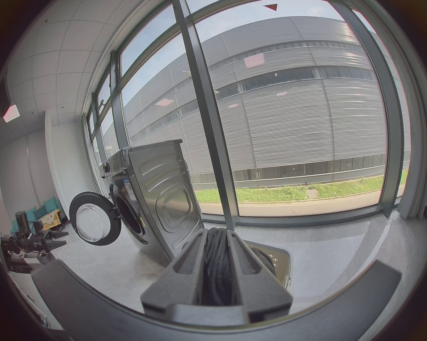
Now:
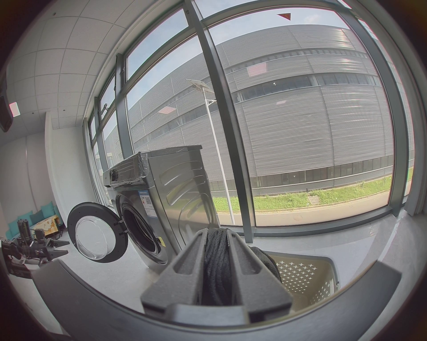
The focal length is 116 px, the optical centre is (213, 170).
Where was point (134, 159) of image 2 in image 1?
[118, 154]
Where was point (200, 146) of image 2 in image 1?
[181, 141]
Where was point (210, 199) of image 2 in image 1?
[190, 189]
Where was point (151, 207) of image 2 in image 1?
[132, 193]
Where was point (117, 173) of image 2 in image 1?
[109, 165]
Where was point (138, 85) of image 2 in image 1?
[132, 82]
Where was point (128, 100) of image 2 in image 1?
[123, 96]
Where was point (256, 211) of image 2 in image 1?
[239, 202]
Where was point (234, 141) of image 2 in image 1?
[213, 135]
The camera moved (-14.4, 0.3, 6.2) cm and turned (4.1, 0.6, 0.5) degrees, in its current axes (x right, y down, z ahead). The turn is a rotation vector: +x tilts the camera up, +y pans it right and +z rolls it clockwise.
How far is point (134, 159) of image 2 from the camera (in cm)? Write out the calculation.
In image 1: (118, 154)
Lens distortion: too large to triangulate
Estimated depth ≈ 35.2 cm
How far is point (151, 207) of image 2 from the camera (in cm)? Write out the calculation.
In image 1: (132, 193)
Lens distortion: too large to triangulate
Estimated depth ≈ 37.0 cm
